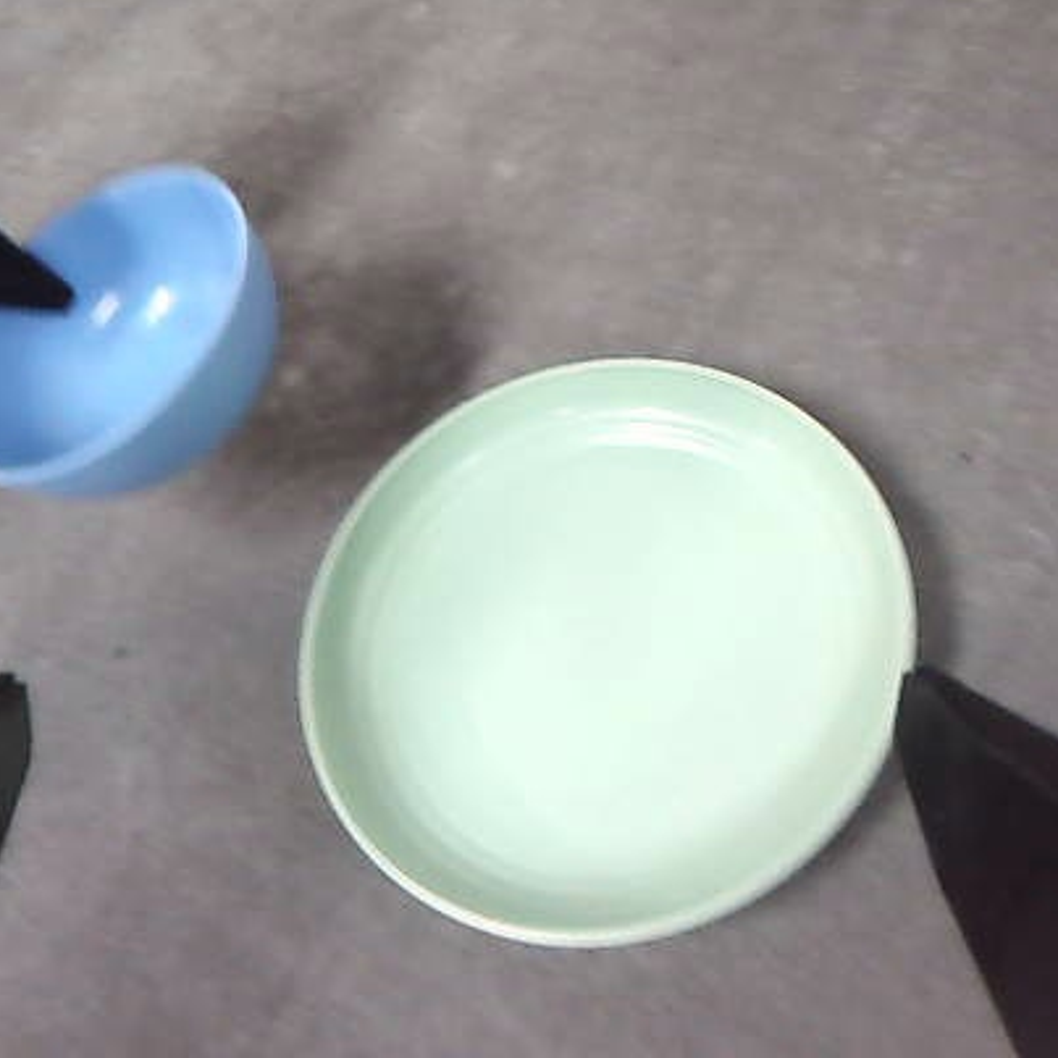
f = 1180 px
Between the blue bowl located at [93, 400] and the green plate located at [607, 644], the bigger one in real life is the green plate.
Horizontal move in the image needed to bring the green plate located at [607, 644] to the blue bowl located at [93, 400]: left.
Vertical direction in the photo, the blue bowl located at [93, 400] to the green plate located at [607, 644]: down.
